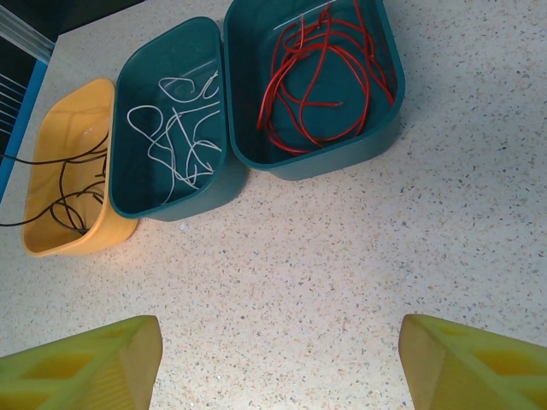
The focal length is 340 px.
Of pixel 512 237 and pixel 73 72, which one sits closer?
pixel 512 237

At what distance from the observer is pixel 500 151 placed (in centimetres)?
27.8

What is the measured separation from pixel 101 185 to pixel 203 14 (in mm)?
306

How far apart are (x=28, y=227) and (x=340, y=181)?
0.414 meters

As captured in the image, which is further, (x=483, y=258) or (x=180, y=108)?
(x=180, y=108)

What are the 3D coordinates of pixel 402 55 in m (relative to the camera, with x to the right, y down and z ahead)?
(0.132, -0.159, 0.345)

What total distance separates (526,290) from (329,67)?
0.283 m

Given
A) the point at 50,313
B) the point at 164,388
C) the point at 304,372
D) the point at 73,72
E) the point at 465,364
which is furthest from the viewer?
the point at 73,72

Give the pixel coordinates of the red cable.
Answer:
(320, 82)

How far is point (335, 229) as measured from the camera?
322 millimetres

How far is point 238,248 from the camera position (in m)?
0.364

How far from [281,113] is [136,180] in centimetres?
19.9

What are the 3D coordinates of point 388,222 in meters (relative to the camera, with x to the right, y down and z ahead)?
(0.103, 0.013, 0.302)

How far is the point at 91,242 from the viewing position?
39.6 centimetres

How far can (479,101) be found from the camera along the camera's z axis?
297mm

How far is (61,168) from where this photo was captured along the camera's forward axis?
50.9 cm

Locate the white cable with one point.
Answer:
[175,141]

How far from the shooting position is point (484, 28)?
314mm

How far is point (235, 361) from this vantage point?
328 millimetres
